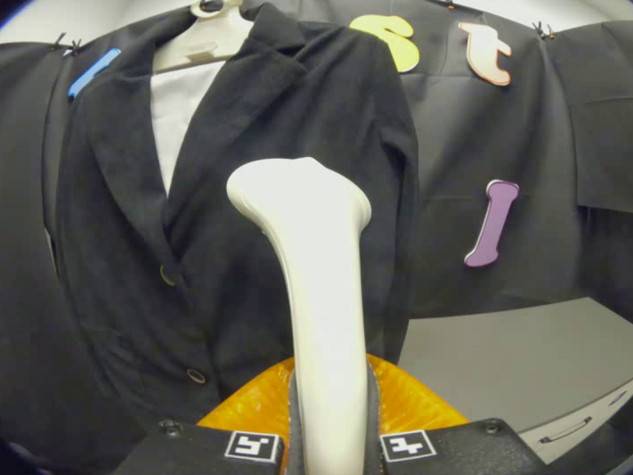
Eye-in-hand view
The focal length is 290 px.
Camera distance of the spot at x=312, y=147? about 9.1in
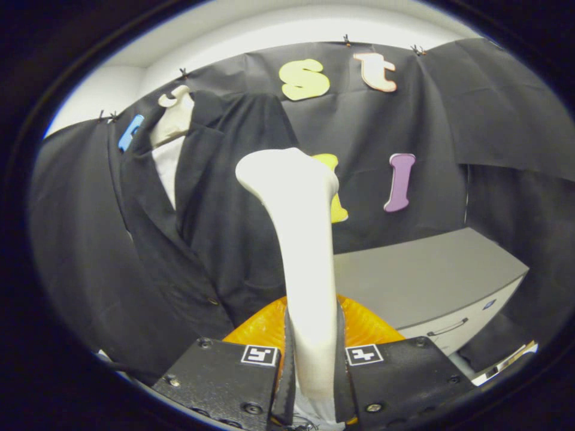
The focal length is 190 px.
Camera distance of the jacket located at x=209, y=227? about 12.3in
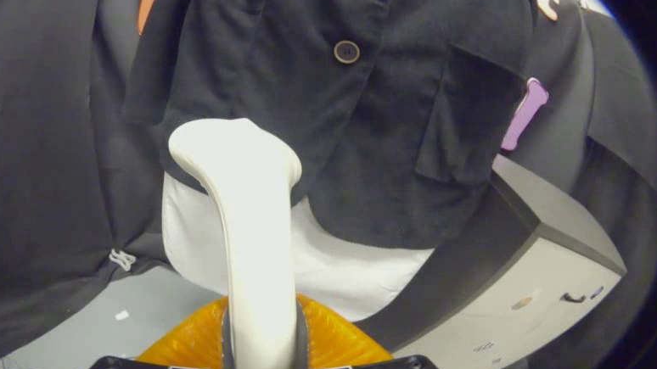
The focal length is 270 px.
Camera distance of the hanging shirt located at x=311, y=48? about 7.9in
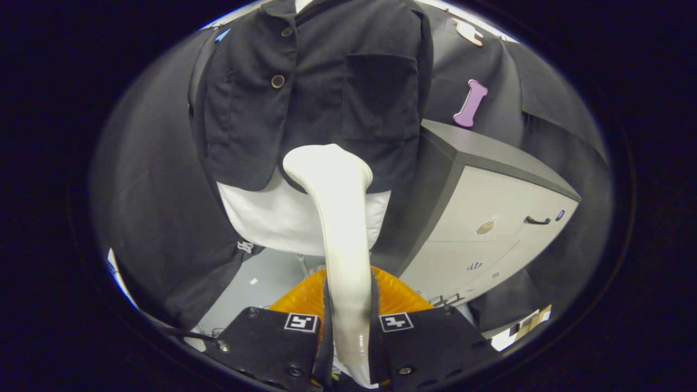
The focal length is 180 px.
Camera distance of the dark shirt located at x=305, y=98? about 7.9in
